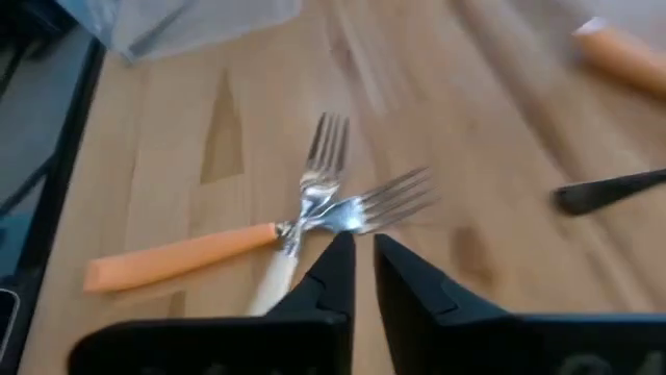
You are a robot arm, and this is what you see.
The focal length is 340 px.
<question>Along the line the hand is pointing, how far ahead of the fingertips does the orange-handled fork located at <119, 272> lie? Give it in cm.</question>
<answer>About 6.4 centimeters, forward only.</answer>
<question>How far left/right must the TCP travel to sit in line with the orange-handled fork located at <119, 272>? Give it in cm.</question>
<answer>Looks like 13.5 centimeters to the left.</answer>
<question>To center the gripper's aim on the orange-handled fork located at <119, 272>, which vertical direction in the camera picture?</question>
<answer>Down from the camera's view.</answer>
